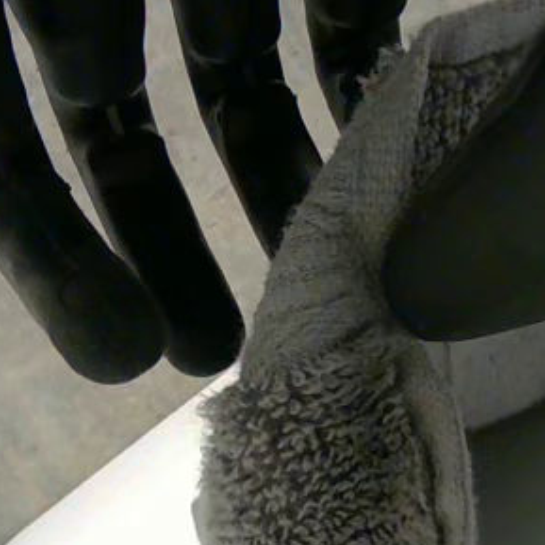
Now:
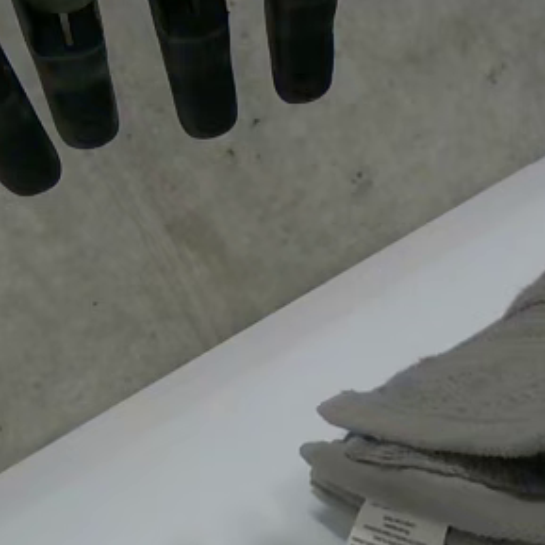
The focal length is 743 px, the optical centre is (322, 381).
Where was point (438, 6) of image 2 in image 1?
out of view
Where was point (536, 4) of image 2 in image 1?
out of view
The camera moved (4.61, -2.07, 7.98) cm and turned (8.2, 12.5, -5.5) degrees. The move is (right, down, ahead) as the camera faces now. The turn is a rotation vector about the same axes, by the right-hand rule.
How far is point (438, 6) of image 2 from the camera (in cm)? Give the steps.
In image 1: out of view, so can't triangulate
Depth ≈ 76.6 cm
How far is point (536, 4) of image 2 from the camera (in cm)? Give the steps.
In image 1: out of view, so can't triangulate
Depth ≈ 81.7 cm
